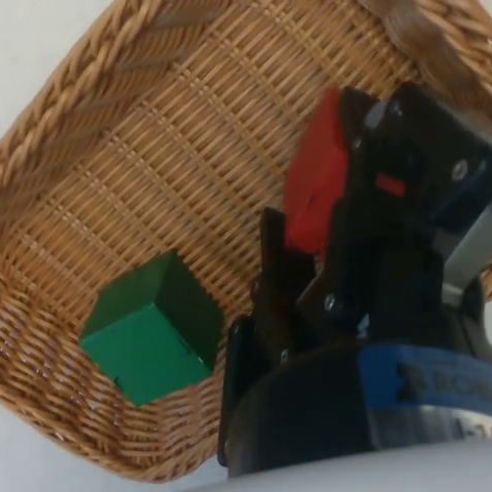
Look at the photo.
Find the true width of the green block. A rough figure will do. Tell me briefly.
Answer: The green block is roughly 7 cm across.
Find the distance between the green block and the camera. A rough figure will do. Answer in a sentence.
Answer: As far as I can tell, the green block is 30 cm from the camera.
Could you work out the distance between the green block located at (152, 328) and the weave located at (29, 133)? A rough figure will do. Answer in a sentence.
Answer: The green block and the weave sit about 10 cm from each other.
